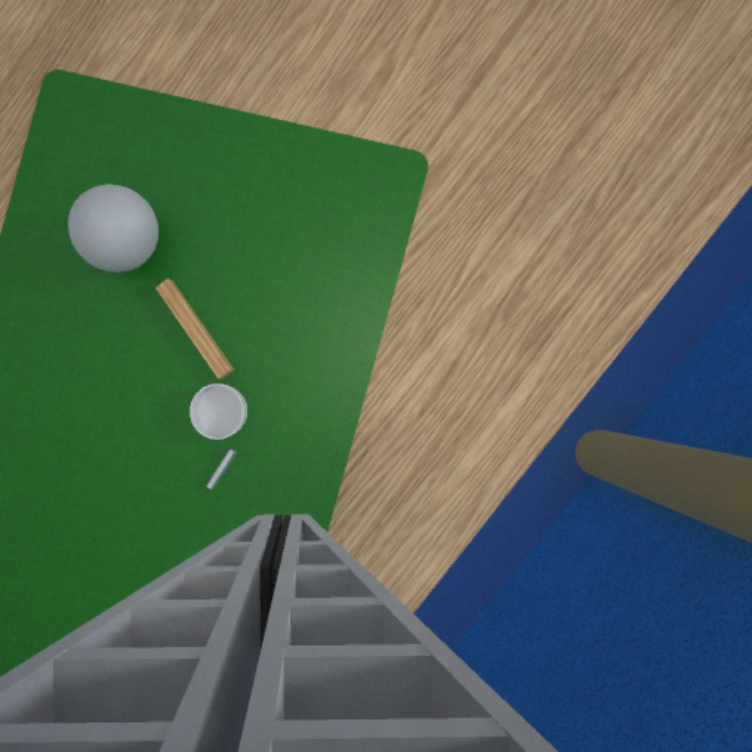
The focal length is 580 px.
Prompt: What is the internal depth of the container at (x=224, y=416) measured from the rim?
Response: approx. 1.5 cm

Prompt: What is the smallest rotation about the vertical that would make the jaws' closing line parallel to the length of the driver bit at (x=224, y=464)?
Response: approx. 57°

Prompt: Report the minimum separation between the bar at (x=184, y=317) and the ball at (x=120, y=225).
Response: approx. 2.2 cm

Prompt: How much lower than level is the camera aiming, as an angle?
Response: approx. 89°

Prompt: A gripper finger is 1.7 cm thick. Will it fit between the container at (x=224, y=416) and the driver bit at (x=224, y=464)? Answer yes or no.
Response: no

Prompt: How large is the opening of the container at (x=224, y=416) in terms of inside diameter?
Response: approx. 4.4 cm

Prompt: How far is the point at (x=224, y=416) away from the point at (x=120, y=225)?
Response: approx. 17.5 cm

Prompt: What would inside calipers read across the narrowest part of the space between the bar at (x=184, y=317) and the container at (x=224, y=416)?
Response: approx. 0.5 cm

